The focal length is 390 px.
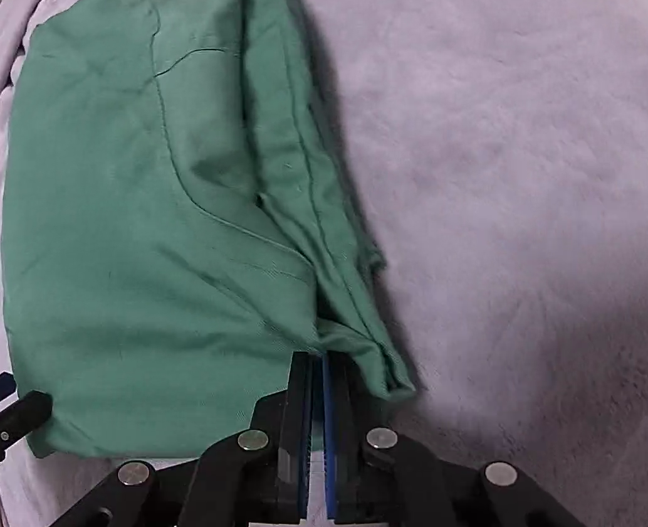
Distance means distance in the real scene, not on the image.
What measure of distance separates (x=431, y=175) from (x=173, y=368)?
0.120 meters

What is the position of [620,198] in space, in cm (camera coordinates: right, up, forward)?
(8.7, 1.9, 8.7)

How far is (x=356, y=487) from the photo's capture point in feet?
0.209

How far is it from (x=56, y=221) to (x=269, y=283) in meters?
0.140

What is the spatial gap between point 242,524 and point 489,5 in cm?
17.4

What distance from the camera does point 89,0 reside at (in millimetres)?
182

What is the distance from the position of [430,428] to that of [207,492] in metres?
0.075

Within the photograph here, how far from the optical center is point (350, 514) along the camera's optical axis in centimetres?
6.1

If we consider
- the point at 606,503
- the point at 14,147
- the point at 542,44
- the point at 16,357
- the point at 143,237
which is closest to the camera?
the point at 606,503

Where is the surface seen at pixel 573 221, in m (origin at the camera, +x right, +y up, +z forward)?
(0.073, 0.012, 0.096)

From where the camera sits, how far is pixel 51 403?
163 millimetres

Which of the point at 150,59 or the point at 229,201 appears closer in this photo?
the point at 229,201

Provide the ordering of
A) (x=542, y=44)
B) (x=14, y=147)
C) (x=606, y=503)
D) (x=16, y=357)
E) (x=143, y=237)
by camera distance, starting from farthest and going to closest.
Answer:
(x=14, y=147) > (x=16, y=357) > (x=143, y=237) > (x=542, y=44) > (x=606, y=503)

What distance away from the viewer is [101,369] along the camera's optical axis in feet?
0.501

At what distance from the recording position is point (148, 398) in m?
0.144

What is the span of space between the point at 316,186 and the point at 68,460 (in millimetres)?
245

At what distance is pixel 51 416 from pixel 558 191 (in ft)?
0.830

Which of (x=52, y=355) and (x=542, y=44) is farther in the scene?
(x=52, y=355)

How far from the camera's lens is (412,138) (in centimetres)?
12.8

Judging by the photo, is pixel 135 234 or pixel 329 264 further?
pixel 135 234

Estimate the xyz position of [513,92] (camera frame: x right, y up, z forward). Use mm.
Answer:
(63, 57, 109)

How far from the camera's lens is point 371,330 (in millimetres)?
117

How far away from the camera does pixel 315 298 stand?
122 millimetres
